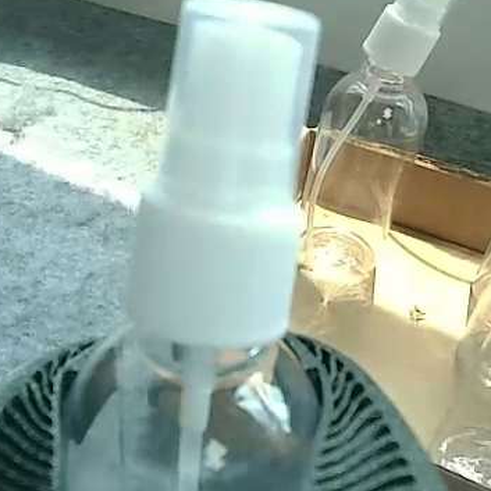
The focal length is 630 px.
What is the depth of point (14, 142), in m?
0.35
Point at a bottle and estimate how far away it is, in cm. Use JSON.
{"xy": [374, 109], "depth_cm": 24.1}
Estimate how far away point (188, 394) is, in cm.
9.4
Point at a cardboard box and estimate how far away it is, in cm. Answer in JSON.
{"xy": [402, 338], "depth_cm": 26.7}
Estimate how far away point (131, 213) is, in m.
0.32
